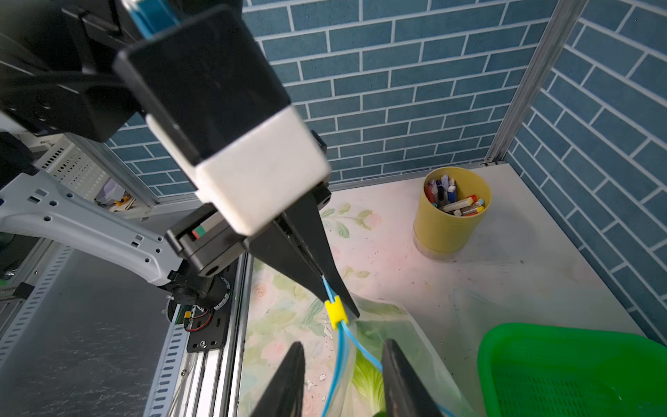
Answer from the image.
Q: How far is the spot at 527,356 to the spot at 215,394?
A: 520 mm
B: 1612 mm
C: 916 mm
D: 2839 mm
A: A: 520 mm
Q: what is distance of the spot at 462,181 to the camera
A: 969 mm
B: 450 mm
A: B: 450 mm
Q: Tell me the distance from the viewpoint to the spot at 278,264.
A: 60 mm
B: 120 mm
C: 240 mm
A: B: 120 mm
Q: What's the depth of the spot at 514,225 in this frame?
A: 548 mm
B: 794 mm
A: A: 548 mm
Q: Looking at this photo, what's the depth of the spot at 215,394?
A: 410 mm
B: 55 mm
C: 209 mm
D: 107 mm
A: A: 410 mm
